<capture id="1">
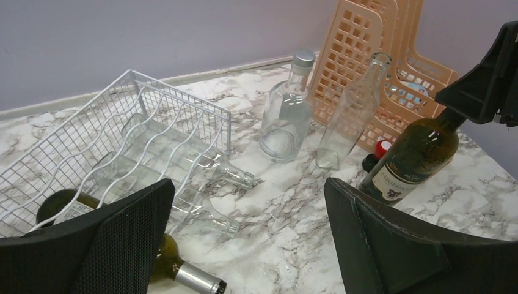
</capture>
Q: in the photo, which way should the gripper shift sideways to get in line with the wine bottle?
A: right
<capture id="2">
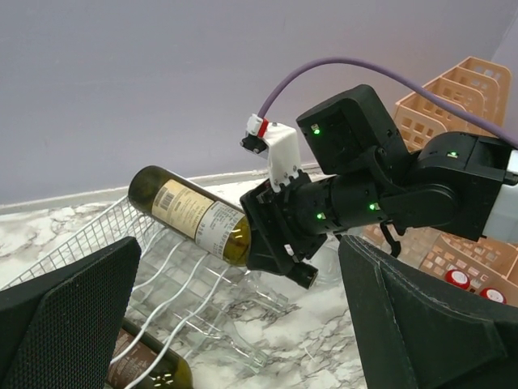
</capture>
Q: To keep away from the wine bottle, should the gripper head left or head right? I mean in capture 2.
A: right
